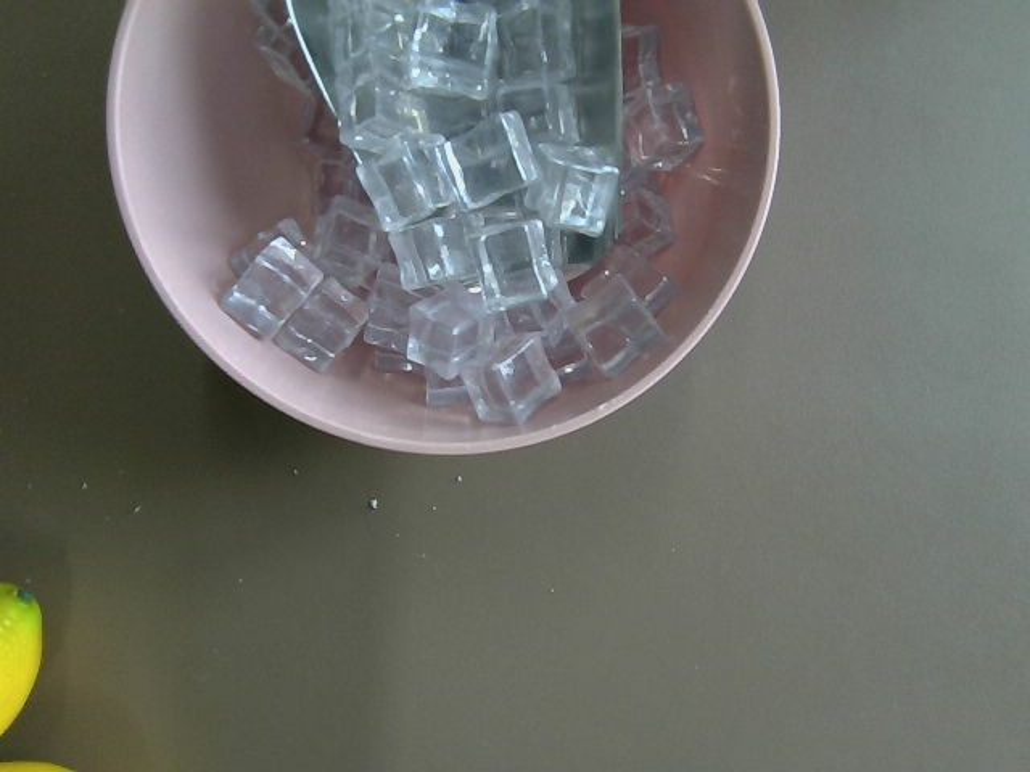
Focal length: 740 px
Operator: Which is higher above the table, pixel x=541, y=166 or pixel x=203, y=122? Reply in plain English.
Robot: It's pixel x=541, y=166.
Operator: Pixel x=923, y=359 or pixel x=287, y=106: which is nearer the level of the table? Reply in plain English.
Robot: Pixel x=923, y=359 is lower.
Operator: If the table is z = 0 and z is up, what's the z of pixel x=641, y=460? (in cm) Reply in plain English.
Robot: It's 0.0 cm up.
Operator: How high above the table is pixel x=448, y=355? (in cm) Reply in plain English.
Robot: Its height is 7.5 cm.
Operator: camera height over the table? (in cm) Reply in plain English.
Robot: It's 31.7 cm up.
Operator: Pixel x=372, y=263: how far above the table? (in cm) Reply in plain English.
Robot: It's 5.6 cm up.
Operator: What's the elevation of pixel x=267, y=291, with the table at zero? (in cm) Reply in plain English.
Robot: Its height is 6.7 cm.
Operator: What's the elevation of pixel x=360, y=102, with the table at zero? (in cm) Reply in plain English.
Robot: It's 8.8 cm up.
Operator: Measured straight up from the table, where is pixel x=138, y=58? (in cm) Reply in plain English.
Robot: It's 9.2 cm up.
